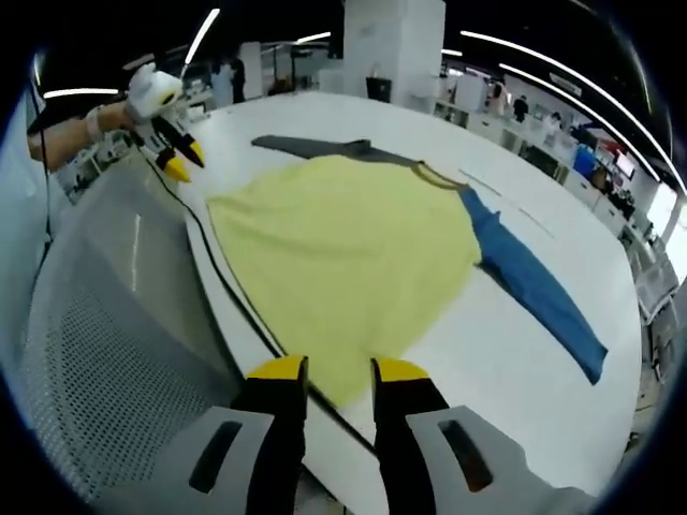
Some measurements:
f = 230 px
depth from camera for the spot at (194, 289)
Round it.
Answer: Depth: 24 centimetres.
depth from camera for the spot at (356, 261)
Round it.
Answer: Depth: 26 centimetres.
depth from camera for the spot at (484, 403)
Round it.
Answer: Depth: 15 centimetres.
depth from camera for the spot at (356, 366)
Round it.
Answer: Depth: 18 centimetres.
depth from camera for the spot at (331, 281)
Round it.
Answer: Depth: 24 centimetres.
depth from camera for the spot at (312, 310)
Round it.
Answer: Depth: 21 centimetres.
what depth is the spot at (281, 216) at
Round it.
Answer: Roughly 31 centimetres from the viewpoint.
